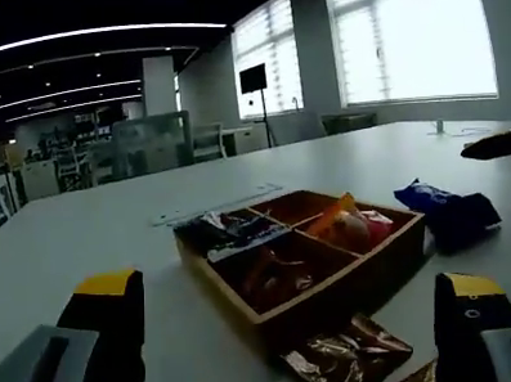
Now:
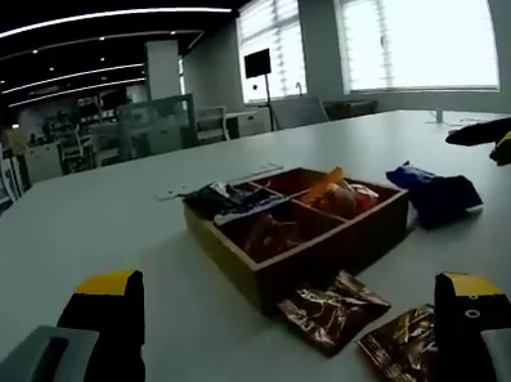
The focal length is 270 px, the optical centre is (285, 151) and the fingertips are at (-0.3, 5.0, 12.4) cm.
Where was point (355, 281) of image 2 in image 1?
[371, 323]
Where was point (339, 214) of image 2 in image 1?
[351, 248]
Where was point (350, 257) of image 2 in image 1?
[365, 298]
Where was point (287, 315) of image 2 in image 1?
[297, 370]
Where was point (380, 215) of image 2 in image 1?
[396, 245]
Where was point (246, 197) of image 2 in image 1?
[244, 227]
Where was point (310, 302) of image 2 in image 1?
[322, 356]
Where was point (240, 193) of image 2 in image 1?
[236, 222]
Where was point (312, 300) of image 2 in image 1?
[324, 353]
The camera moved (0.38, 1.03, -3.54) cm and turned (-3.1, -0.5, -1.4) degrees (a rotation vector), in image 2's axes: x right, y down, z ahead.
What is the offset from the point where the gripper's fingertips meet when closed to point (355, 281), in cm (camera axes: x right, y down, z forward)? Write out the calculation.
Match in image 1: (371, 323)
Lens distortion: too large to triangulate
Estimated depth ≈ 19.8 cm
Right of the camera ≈ 5.8 cm
Down from the camera ≈ 10.6 cm
From the fingertips = (right, down, depth) - fingertips = (5.8, 10.6, 19.8) - (-0.3, 5.0, 12.4) = (6.1, 5.6, 7.4) cm
Between the fingers? no
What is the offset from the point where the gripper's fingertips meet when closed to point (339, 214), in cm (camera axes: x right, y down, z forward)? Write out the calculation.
Match in image 1: (351, 248)
Lens distortion: too large to triangulate
Estimated depth ≈ 26.5 cm
Right of the camera ≈ 5.4 cm
Down from the camera ≈ 6.4 cm
From the fingertips = (right, down, depth) - fingertips = (5.4, 6.4, 26.5) - (-0.3, 5.0, 12.4) = (5.7, 1.4, 14.1) cm
Between the fingers? no
